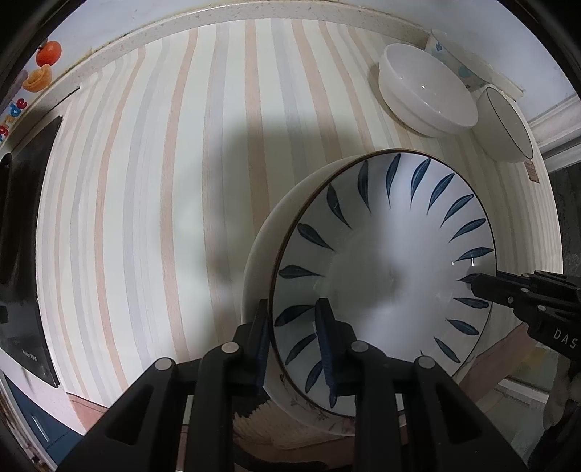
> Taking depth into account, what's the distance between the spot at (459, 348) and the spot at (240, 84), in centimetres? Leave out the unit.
31.8
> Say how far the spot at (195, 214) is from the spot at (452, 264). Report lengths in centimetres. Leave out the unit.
21.2
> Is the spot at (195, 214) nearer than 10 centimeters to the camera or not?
No
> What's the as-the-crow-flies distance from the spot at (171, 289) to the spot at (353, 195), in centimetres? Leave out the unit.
15.9
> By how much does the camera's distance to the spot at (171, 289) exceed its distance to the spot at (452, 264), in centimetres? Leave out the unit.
2.6
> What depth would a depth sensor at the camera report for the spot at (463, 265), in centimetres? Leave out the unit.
13.4
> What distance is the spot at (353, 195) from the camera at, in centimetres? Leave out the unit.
12.8
